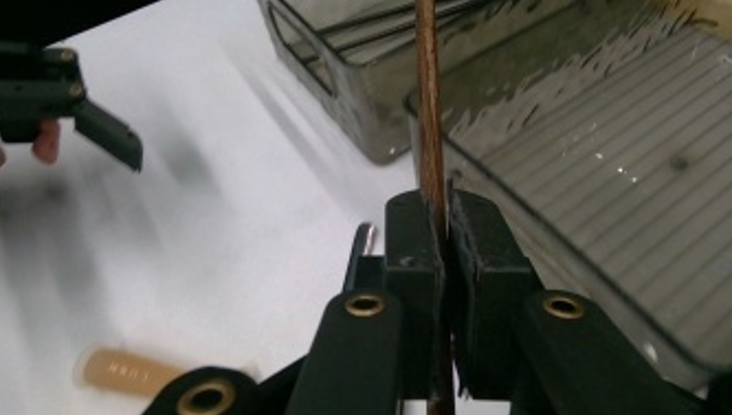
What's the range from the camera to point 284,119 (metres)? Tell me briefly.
Estimated at 0.324m.

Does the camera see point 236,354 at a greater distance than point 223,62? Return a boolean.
False

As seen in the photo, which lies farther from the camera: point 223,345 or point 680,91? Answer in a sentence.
Point 680,91 sits farther back.

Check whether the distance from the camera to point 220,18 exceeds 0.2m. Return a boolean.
True

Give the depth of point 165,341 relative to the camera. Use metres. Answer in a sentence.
Its depth is about 0.243m.

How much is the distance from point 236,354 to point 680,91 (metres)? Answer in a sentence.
I get 0.298m.

